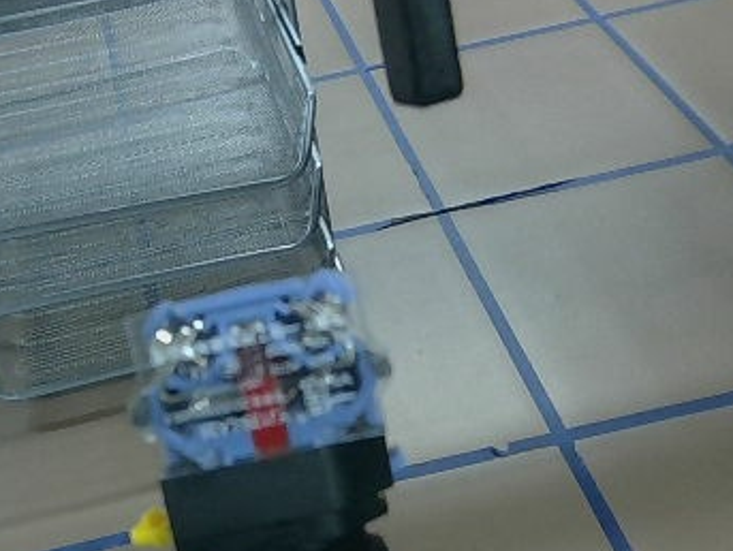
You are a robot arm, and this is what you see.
Input: Pixel (654, 462) vs pixel (195, 63), which is nearer the lens? Reply in plain English.
Output: Looking at pixel (654, 462) and pixel (195, 63), the camera sits closer to pixel (654, 462).
Input: does pixel (635, 261) sit closer to the lens than pixel (687, 522) does
Output: No
Input: What distance is pixel (334, 528) from the camera at in cm? Reply in plain English.
Output: The z-distance from the camera to pixel (334, 528) is 14.4 cm.
